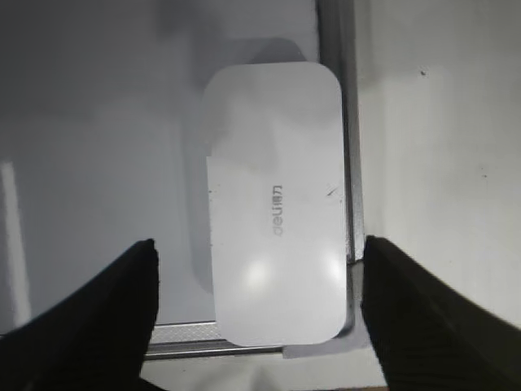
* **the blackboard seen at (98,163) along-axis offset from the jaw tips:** 9.7 cm.
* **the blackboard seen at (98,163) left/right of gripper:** Left.
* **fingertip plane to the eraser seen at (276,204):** 5.6 cm.
